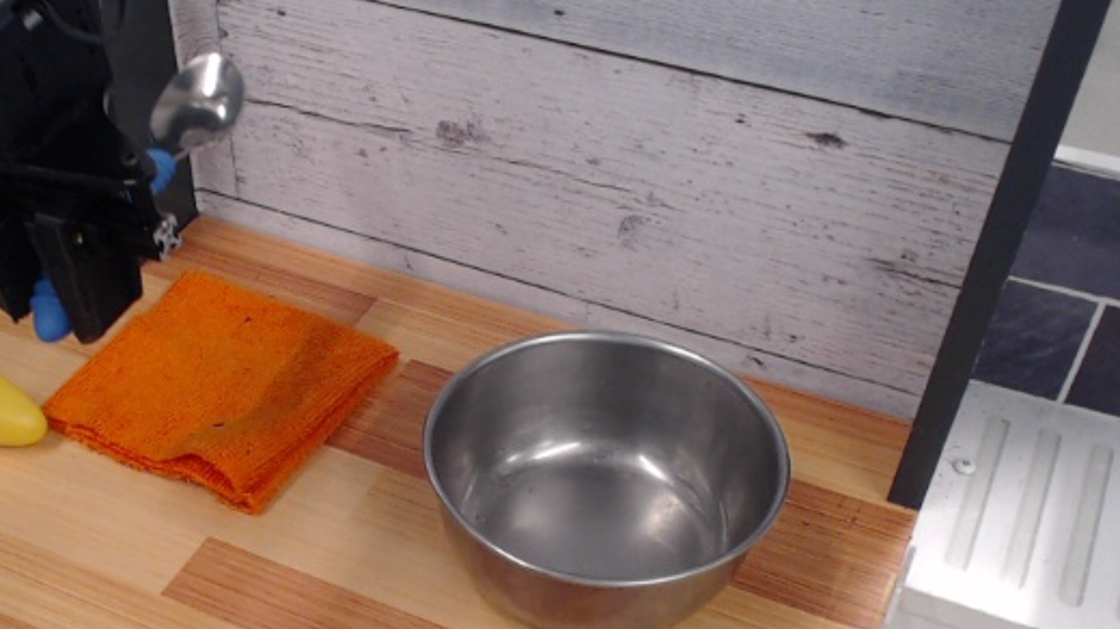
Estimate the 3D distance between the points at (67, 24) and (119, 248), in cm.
6.2
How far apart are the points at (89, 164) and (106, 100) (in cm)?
3.0
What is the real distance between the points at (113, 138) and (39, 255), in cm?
7.1
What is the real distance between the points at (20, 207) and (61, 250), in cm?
2.4
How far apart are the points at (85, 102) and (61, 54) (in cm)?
1.7
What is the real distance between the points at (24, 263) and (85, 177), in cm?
7.1
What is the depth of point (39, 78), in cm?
35.6
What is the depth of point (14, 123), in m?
0.353
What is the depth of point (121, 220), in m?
0.372
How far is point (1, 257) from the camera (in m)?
0.406
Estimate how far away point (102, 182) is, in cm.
35.4
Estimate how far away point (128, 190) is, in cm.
35.3
